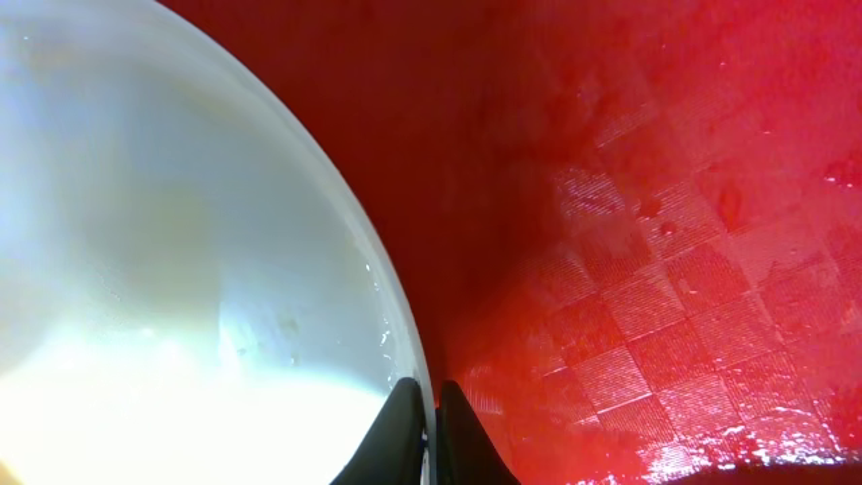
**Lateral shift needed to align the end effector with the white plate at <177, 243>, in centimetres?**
From here, 6.0 cm left.

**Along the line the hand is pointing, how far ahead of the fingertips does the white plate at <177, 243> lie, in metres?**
Roughly 0.022 m ahead of the tips.

